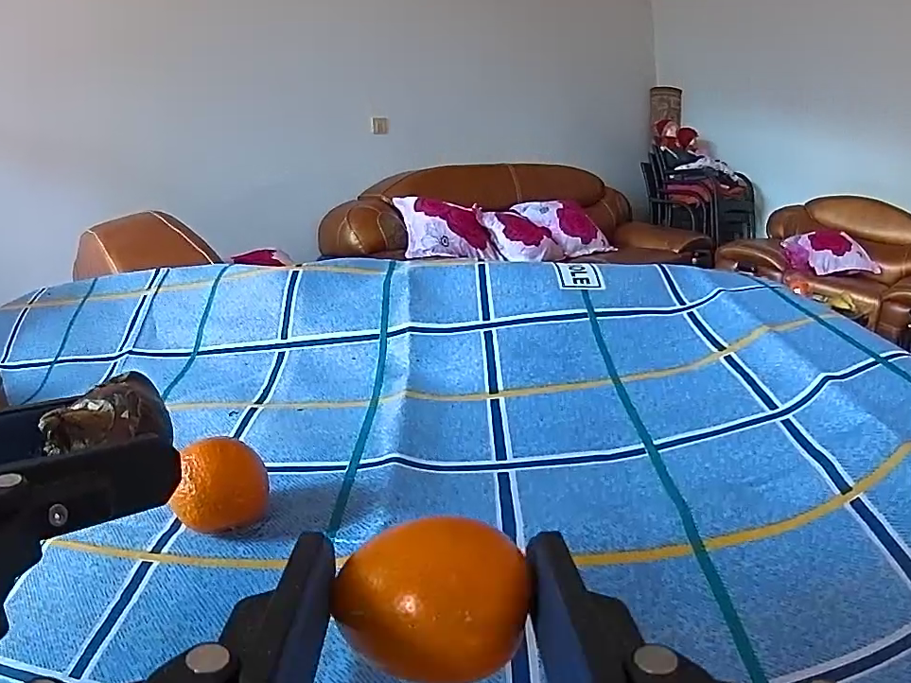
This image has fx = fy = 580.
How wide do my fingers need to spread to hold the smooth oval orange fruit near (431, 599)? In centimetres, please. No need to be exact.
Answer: Somewhere near 4 centimetres.
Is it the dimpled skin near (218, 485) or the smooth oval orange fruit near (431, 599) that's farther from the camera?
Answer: It would be the dimpled skin.
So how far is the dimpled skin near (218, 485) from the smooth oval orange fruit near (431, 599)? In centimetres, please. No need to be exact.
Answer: 15 centimetres
